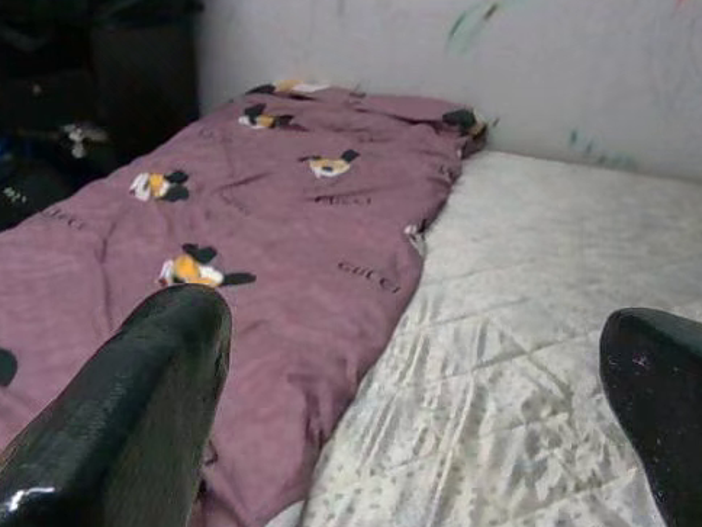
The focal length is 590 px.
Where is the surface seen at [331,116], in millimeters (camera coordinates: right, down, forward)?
(-43, -327, 1338)

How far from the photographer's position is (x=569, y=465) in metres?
0.56

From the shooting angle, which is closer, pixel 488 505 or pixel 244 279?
pixel 488 505

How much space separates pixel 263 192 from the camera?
41.14 inches

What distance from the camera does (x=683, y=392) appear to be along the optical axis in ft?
0.25

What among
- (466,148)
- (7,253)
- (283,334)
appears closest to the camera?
(283,334)

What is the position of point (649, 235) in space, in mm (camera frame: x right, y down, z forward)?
(530, -49, 1025)

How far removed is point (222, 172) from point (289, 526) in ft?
2.52

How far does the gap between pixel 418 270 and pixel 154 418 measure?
31.60 inches

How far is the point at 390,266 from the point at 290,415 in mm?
341

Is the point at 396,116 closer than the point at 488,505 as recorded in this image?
No

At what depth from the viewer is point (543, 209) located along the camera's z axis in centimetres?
110.0

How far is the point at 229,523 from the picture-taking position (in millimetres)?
468

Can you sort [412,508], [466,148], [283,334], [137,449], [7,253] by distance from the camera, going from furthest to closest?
[466,148] → [7,253] → [283,334] → [412,508] → [137,449]

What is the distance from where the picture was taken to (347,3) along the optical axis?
137.4 cm

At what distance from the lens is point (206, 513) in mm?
469

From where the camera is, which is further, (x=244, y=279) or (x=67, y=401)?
(x=244, y=279)

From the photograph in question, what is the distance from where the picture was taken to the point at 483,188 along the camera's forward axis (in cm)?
118.0

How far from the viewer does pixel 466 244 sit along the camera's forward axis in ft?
3.14

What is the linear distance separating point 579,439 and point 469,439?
116mm

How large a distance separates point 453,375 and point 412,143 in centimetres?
69.9

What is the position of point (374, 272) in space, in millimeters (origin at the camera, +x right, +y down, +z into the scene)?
(34, 13, 828)

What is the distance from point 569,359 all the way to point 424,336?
179 millimetres
